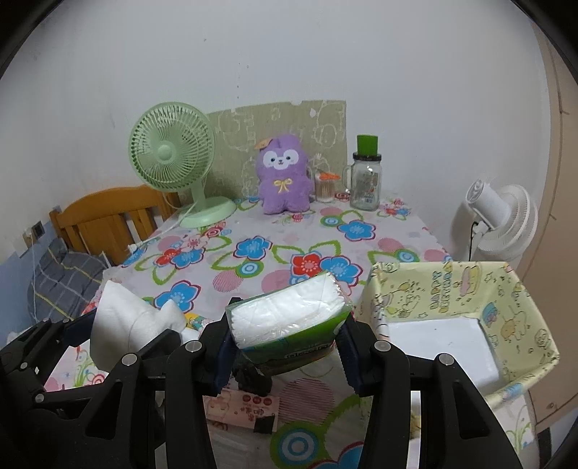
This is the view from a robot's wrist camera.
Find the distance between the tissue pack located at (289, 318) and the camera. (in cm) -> 9
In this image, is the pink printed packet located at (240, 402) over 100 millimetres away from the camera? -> Yes.
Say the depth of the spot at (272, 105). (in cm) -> 53
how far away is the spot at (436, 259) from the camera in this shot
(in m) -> 0.35
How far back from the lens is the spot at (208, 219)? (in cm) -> 55
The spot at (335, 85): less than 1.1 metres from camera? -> Yes.
